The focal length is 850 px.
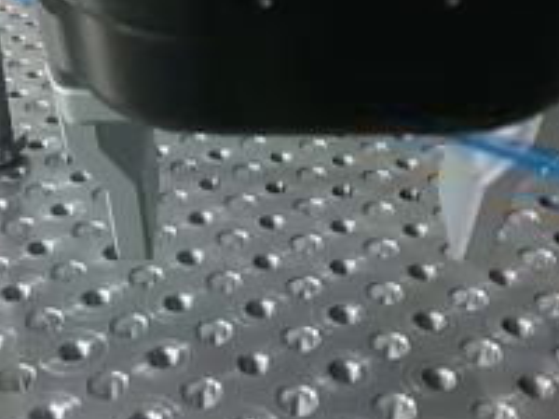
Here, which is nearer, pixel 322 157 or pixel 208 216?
pixel 208 216

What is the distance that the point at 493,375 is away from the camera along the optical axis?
18.6 cm

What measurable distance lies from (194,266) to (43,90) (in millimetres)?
131

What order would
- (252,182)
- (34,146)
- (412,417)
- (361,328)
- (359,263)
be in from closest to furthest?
(412,417) → (361,328) → (359,263) → (252,182) → (34,146)

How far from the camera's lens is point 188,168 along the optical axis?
26.6 cm

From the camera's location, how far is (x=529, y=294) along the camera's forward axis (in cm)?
21.2

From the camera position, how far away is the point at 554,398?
18.1 cm

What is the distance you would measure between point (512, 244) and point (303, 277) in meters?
0.06

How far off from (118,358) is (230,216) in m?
0.07

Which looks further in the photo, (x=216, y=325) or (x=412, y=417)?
(x=216, y=325)

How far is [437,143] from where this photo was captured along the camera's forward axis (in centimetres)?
28.3

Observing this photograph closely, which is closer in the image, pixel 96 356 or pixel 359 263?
pixel 96 356

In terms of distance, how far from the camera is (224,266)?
21.8cm

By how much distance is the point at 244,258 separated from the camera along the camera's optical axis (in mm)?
222

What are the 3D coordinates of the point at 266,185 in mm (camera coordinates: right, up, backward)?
(-4, 7, -257)

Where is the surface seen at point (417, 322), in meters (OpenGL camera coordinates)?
(0.033, -0.027, -0.204)

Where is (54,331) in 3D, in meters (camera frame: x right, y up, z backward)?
(-0.052, -0.028, -0.194)

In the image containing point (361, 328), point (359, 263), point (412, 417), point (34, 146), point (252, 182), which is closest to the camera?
point (412, 417)

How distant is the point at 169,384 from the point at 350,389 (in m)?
0.04

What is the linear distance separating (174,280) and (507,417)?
0.08 meters

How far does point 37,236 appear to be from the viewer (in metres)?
0.23

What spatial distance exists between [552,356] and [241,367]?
2.71 inches

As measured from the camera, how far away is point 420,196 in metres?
0.25
